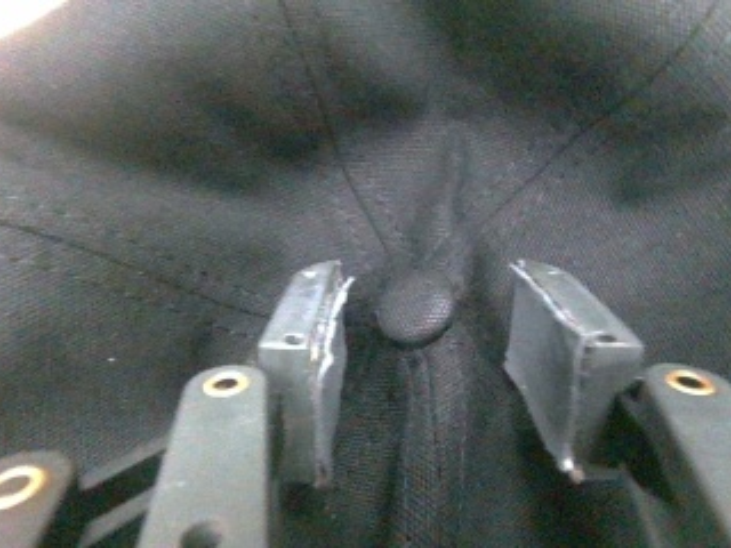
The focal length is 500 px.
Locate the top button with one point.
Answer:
[414, 309]

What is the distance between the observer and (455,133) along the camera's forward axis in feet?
0.53

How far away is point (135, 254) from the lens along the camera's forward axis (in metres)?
0.12

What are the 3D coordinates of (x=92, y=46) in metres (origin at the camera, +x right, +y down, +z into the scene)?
(-0.068, -0.057, 0.125)

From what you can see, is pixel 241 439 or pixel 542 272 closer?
pixel 241 439

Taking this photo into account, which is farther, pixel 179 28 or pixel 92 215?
pixel 179 28

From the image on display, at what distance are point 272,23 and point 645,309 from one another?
0.12 meters

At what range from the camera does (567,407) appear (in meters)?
0.08

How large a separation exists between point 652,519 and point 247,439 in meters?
0.05

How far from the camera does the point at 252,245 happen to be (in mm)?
149

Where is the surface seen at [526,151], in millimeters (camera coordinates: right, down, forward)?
(51, -39, 155)

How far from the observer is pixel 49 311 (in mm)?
99

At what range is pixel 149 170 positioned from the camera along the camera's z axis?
133mm

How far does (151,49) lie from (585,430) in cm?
14.0

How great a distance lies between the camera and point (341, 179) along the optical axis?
0.542 feet

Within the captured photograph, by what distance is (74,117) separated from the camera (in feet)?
0.40

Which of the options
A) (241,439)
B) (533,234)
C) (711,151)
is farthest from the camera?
(533,234)

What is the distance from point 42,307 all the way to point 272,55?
3.62 inches
